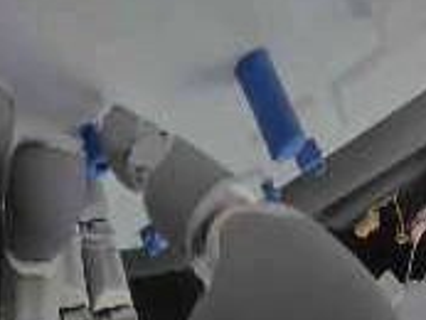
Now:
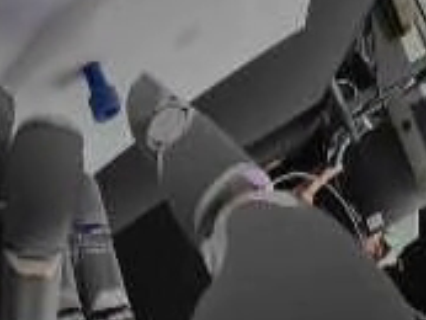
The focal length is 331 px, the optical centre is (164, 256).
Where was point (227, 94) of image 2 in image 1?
[408, 113]
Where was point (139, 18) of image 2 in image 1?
[415, 52]
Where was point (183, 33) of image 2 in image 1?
[422, 64]
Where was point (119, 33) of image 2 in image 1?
[405, 59]
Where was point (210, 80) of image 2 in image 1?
[411, 98]
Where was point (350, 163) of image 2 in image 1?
out of view
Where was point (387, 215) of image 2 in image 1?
out of view
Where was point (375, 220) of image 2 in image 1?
out of view
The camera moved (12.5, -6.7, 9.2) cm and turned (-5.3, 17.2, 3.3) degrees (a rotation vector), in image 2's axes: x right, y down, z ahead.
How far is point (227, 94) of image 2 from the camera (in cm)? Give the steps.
Match in image 1: (408, 113)
Lens distortion: too large to triangulate
Depth ~ 29.9 cm
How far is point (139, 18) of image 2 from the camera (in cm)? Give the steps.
Match in image 1: (415, 52)
Lens distortion: too large to triangulate
Depth ~ 12.3 cm
